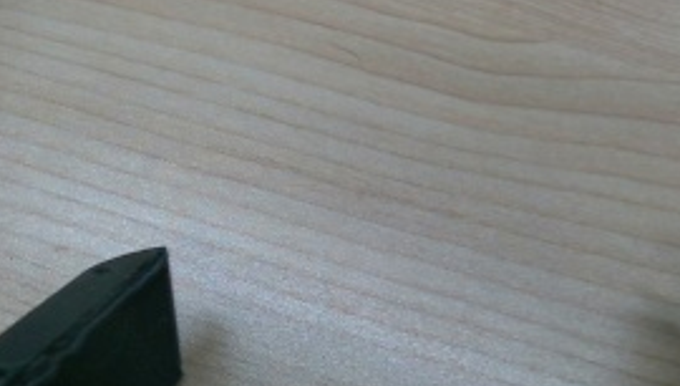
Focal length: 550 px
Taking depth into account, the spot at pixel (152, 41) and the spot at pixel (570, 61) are ten centimetres apart.
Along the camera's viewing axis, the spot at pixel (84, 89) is thirteen centimetres out.
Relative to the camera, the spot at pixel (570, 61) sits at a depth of twelve centimetres.
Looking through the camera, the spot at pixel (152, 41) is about fourteen centimetres away.
